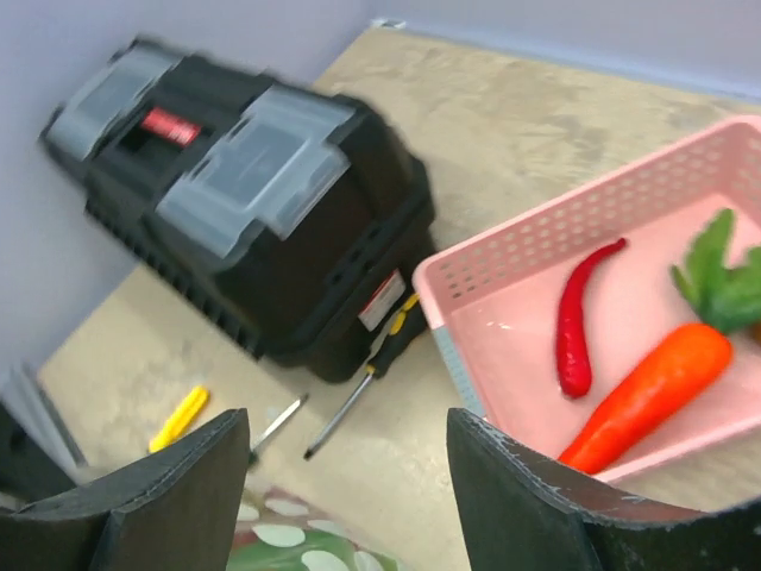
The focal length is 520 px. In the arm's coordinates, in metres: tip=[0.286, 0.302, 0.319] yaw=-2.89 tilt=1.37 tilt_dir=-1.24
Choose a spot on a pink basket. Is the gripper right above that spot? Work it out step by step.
Pink basket: pixel (517, 261)
Going straight down, the gripper lands at: (496, 562)
Gap right in the picture ≈ 0.064 m
Gap up in the picture ≈ 0.236 m
Picture right, in the arm's axes = (cos(yaw), sin(yaw)) = (cos(-2.89), sin(-2.89)) = (-0.969, -0.249)
Picture up, in the arm's axes = (-sin(yaw), cos(yaw)) = (0.249, -0.969)
Move = gap right × picture right + gap up × picture up = 0.064 × (-0.969, -0.249) + 0.236 × (0.249, -0.969) = (-0.003, -0.245) m
Goal = tip + move = (0.286, 0.302) + (-0.003, -0.245) = (0.283, 0.057) m
Length of the move = √((-0.003)² + (-0.245)²) = 0.245 m
Lined up (within 0.02 m)? 0.245 ≥ 0.02, so no
